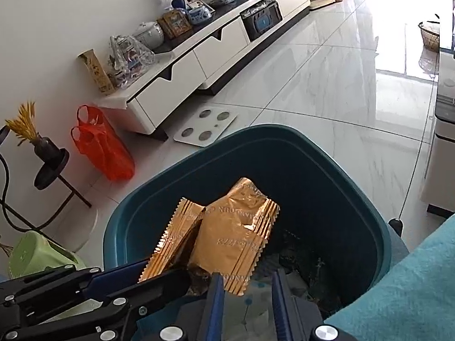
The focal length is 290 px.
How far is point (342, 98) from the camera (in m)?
1.277
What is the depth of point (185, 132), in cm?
148.3
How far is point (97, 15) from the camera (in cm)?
117.5
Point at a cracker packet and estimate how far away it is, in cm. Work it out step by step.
Position in the image: (234, 232)
Edges: (201, 223), (263, 246)
Span in the image = √((263 - 201)² + (246 - 223)²) = 66 px
True span ≈ 3.5 cm
Depth = focal length · true span / span in the image = 290 · 3.5 / 66 = 15.4 cm
